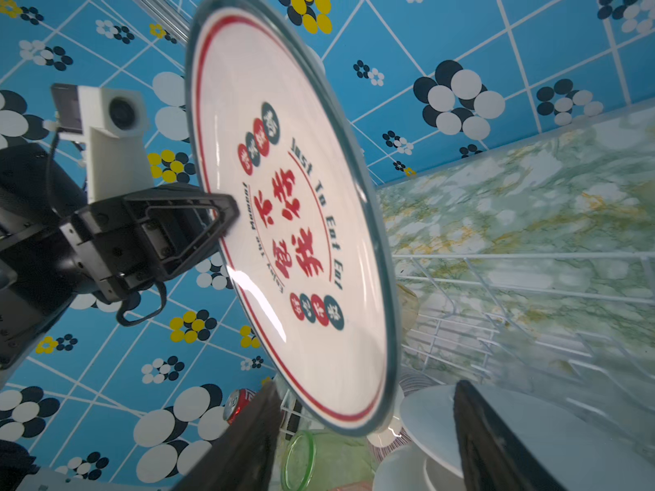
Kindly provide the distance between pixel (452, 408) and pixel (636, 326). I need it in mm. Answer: 199 millimeters
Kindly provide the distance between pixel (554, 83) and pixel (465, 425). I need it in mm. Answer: 525 millimeters
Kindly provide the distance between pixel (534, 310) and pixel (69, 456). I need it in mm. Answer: 921 millimeters
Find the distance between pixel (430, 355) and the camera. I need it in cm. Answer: 37.3 centimeters
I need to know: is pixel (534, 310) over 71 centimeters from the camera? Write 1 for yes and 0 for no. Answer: 0
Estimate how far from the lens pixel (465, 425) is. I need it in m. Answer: 0.077 meters
